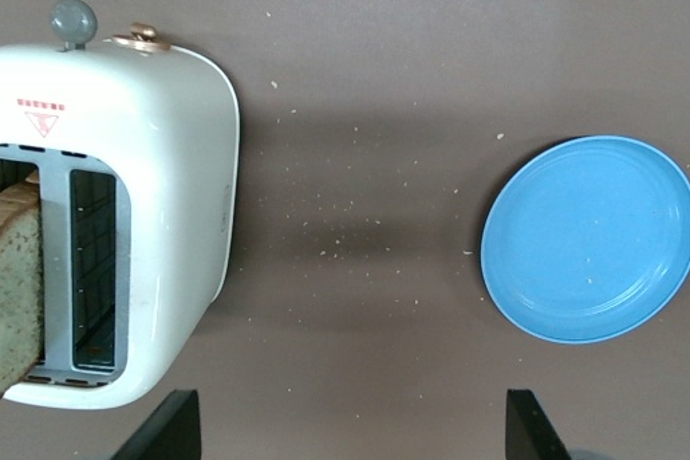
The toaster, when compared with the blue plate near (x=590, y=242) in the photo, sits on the left.
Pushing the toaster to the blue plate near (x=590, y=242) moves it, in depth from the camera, farther
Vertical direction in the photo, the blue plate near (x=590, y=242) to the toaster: up.
